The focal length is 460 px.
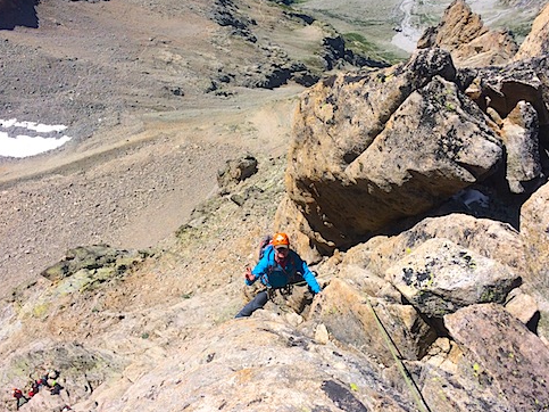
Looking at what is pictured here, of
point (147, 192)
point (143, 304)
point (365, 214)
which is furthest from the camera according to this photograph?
point (147, 192)

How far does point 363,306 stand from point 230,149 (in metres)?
31.9

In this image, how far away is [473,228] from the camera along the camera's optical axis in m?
10.6

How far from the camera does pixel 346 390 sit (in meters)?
7.89

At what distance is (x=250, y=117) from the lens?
45.4 meters

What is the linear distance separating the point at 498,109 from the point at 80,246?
89.5ft

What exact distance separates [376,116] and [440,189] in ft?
8.61

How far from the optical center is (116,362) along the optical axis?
14.9 m

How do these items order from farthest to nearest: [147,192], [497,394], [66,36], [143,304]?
[66,36]
[147,192]
[143,304]
[497,394]

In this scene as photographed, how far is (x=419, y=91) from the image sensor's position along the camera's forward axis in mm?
11397

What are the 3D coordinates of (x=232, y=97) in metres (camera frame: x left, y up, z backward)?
(5.19, 13.46, -56.61)

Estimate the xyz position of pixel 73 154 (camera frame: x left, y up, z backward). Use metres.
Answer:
(18.13, 4.67, -41.72)

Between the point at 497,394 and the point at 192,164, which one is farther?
the point at 192,164

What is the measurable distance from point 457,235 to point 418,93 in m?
3.65

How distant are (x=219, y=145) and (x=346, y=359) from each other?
1326 inches

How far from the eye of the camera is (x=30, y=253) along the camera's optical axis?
31.3 m

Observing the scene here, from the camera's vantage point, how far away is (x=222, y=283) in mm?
19910

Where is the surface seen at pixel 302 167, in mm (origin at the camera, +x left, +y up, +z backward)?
(-978, 1306, -15558)

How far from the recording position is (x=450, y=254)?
378 inches

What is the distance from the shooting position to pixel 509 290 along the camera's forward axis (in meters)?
9.13

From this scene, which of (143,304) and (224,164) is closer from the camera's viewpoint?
(143,304)

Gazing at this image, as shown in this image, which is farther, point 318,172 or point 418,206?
point 318,172

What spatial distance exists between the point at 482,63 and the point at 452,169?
1175 centimetres
